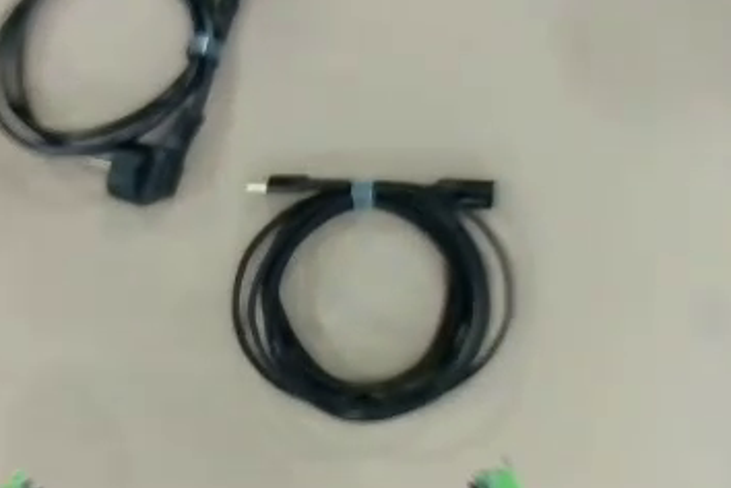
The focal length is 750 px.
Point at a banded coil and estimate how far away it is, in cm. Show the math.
Pixel: (368, 298)
Edge pixels: (232, 296), (510, 303)
Apparent size = sqrt((510 - 232)^2 + (303 - 296)^2) = 278 px
True size ≈ 16.0 cm
Depth = focal length * true size / apparent size = 750 * 16.0 / 278 = 43.2 cm
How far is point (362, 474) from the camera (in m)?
0.424
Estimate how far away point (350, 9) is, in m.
0.423
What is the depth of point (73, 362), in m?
0.460
